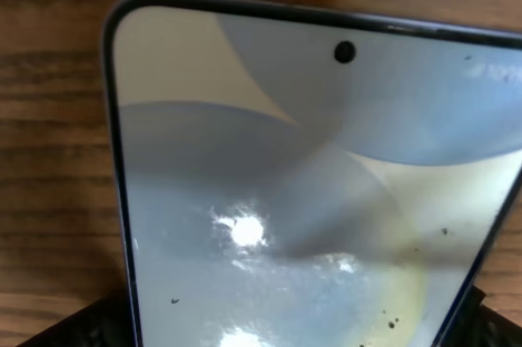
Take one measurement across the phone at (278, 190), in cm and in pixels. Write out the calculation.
True size ≈ 7.9 cm
Endpoints: (118, 189), (516, 193)
Size in pixels = √((516 − 118)² + (193 − 189)²) = 398 px
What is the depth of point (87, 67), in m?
0.065
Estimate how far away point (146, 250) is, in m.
0.079
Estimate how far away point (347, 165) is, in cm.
6.8
